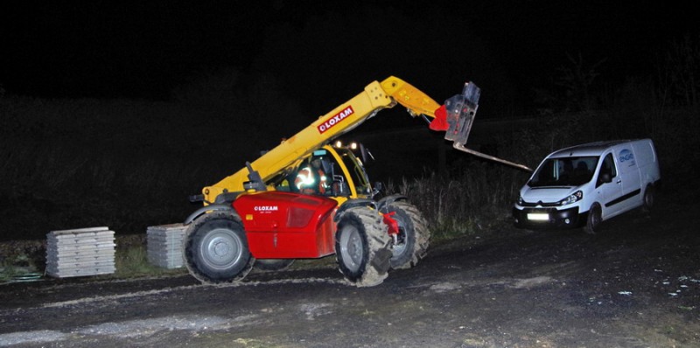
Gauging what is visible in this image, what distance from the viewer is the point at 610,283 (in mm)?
9031

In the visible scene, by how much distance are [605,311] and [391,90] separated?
444cm

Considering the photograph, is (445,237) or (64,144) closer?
(445,237)

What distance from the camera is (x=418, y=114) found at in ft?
32.8

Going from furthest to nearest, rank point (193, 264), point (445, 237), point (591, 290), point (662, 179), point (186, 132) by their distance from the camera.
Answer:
point (186, 132)
point (662, 179)
point (445, 237)
point (193, 264)
point (591, 290)

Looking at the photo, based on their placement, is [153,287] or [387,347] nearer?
[387,347]

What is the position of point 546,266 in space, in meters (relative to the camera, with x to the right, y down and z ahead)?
(3.24, 1.52, 10.59)

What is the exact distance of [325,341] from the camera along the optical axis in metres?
6.84

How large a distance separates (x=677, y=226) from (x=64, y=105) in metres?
23.7

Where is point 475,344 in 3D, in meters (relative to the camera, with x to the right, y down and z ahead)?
(1.28, 1.75, 6.55)

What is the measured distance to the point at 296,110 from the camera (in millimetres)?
37219

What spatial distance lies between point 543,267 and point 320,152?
162 inches

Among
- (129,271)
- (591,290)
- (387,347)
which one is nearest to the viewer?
(387,347)

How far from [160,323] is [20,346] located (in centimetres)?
151

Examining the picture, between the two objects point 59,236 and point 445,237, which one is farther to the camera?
point 445,237

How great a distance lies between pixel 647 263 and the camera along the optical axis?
1029cm

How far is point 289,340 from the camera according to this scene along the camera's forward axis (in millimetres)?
6902

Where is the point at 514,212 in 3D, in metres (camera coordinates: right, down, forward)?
(3.68, 0.85, 14.30)

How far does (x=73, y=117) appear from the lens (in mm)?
26312

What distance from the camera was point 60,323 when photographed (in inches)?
316

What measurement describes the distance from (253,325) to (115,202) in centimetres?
1425

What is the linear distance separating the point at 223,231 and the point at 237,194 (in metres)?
0.75

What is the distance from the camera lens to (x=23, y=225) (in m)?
16.9
